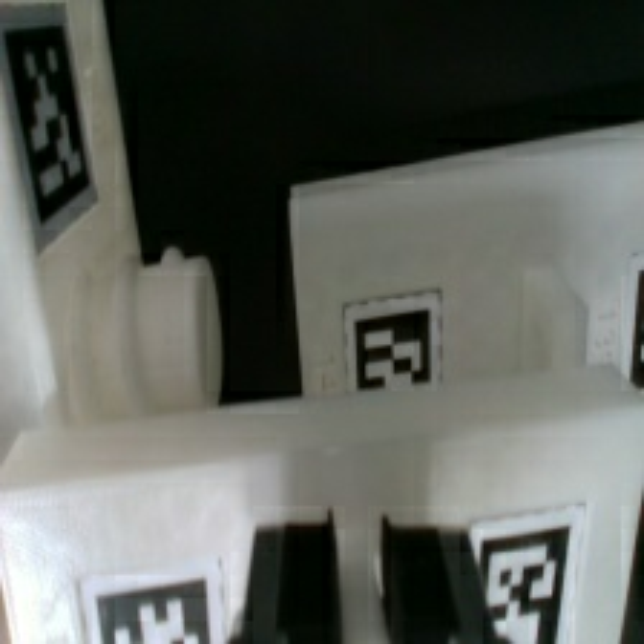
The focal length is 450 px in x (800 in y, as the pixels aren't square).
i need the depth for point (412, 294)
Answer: 119mm.
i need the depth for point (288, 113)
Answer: 121mm.
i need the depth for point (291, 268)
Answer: 129mm.
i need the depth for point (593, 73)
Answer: 118mm.
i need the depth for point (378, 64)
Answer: 118mm.
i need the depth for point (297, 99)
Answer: 120mm.
